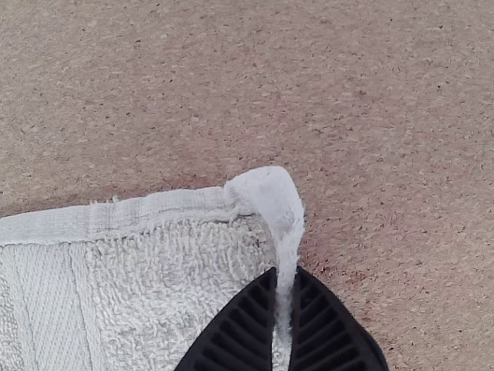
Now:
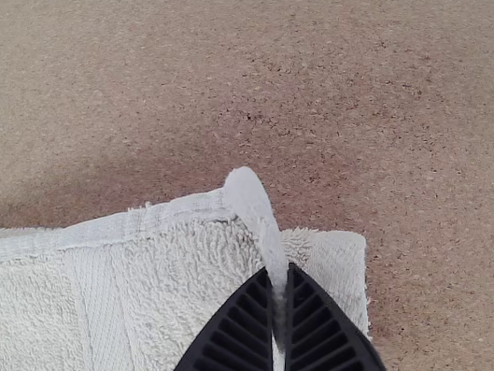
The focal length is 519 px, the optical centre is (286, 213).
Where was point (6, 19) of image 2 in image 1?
out of view
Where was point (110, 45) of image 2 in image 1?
out of view
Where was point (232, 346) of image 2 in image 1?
on the gripper
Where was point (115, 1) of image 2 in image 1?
out of view
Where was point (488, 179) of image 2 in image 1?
out of view
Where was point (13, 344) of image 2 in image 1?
out of view
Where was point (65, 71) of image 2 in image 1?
out of view
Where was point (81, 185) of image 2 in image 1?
out of view
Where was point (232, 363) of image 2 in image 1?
on the gripper
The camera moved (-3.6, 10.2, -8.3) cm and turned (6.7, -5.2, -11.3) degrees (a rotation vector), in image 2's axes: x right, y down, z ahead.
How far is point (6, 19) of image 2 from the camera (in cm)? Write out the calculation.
Same point in image 1: out of view, so can't triangulate
Depth ≈ 22.7 cm
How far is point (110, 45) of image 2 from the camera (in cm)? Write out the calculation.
Same point in image 1: out of view, so can't triangulate
Depth ≈ 21.6 cm
